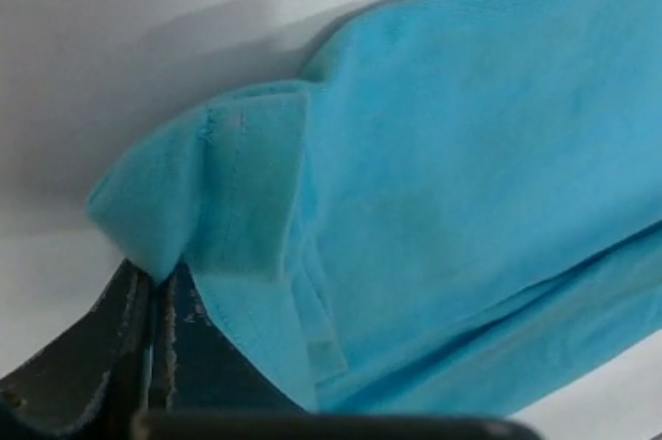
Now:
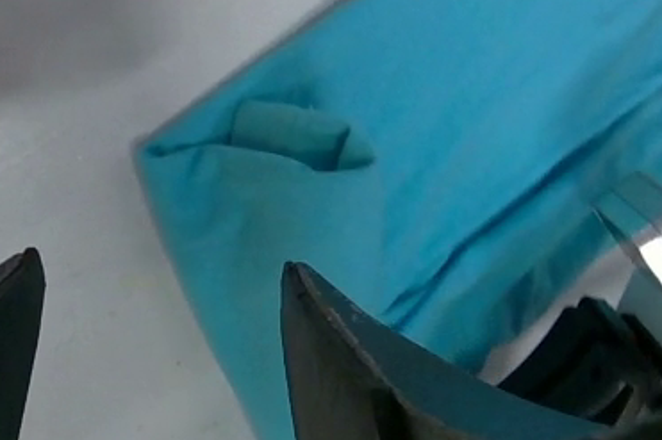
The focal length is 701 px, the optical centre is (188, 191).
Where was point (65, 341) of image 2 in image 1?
hidden
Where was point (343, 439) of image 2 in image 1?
on the gripper
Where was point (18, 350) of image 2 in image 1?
on the gripper
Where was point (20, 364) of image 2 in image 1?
on the gripper
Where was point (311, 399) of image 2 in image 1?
on the gripper
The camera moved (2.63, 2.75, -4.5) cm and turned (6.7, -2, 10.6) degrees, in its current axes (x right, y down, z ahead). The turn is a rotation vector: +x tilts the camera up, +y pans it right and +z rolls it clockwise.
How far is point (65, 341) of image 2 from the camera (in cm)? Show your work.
In image 1: hidden, so can't triangulate
Depth: about 22.6 cm
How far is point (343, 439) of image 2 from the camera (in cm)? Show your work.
In image 1: it moves with the camera, so can't triangulate
Depth: about 9.1 cm
